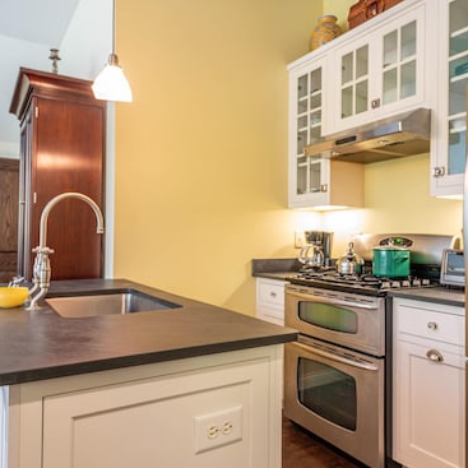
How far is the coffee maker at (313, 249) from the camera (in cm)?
320.5
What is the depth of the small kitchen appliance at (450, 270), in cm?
216.2
